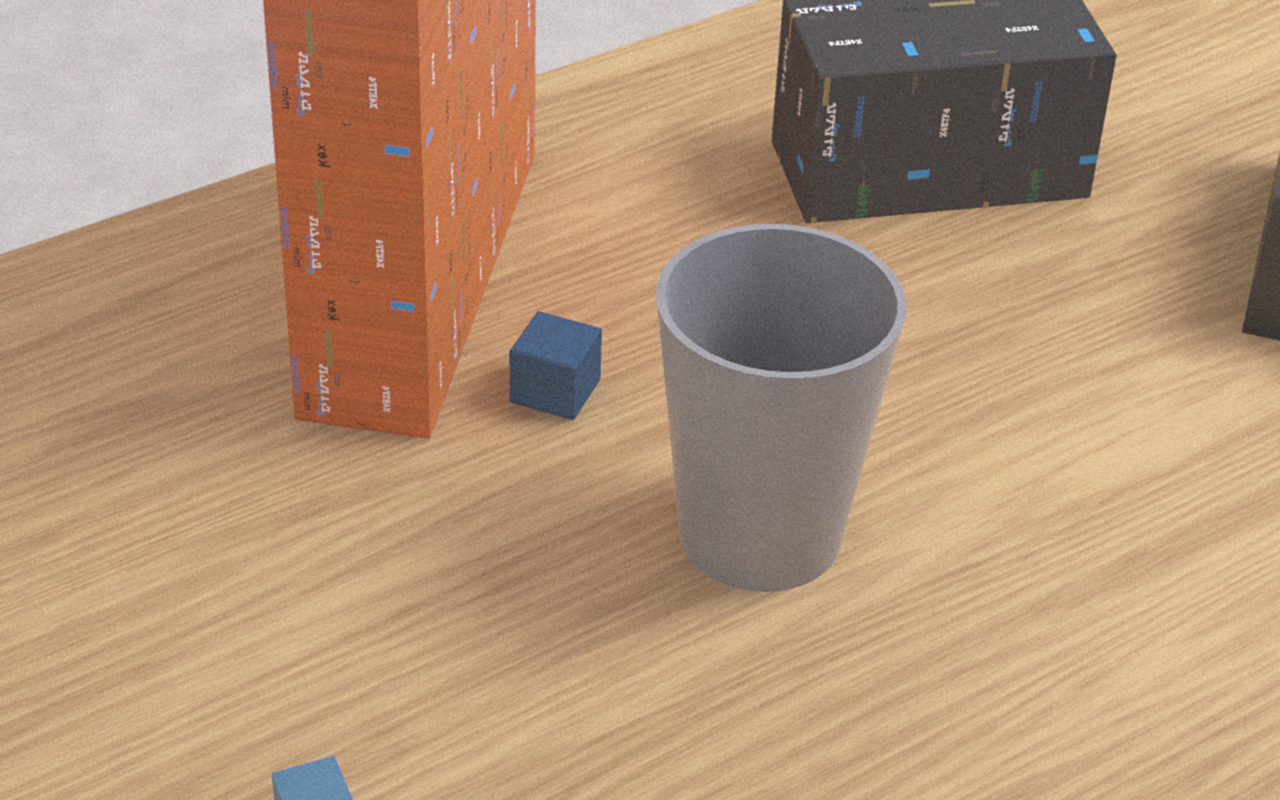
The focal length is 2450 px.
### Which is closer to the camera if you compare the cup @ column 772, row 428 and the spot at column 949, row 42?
the cup @ column 772, row 428

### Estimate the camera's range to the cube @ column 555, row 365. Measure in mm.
~918 millimetres

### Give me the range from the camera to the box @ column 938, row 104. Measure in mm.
~1007 millimetres

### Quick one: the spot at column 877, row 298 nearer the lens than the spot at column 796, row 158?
yes

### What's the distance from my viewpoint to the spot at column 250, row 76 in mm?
~2748 millimetres

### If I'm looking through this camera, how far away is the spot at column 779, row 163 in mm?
~1068 millimetres

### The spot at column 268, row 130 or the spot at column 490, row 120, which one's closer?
the spot at column 490, row 120

